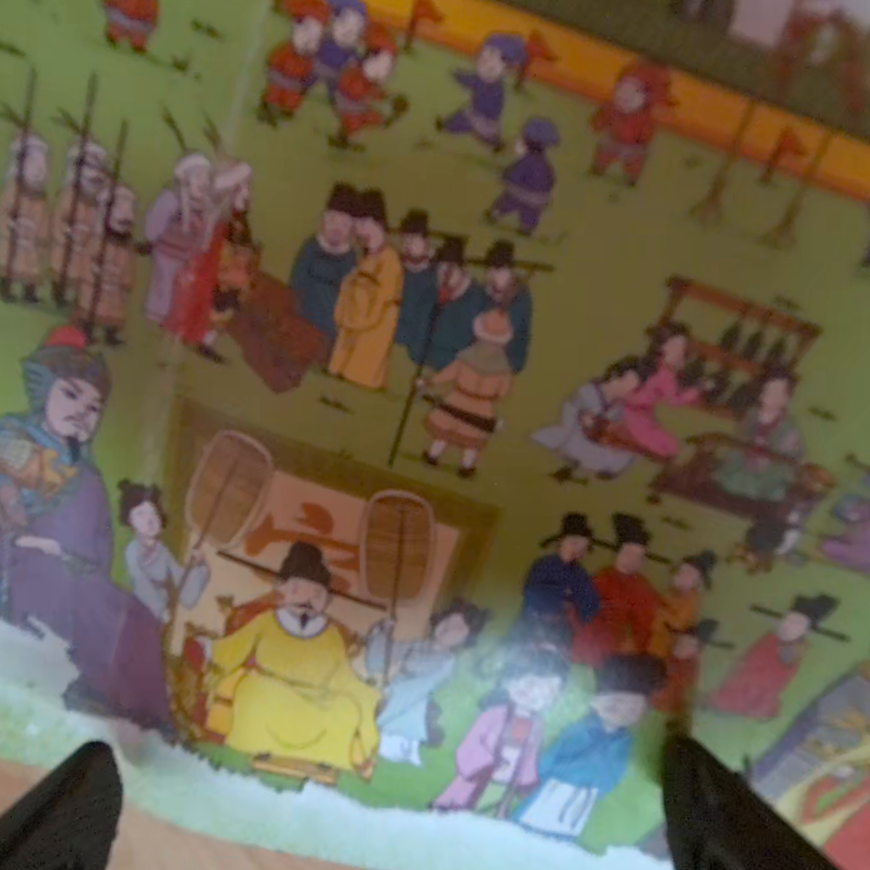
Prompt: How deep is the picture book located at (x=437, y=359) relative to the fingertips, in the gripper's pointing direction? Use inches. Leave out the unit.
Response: 0.5

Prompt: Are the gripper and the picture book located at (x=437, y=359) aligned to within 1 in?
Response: no

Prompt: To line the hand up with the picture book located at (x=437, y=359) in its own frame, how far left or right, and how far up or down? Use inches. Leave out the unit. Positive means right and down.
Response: 0.3, -2.5

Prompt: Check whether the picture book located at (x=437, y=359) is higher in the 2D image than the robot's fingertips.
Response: yes

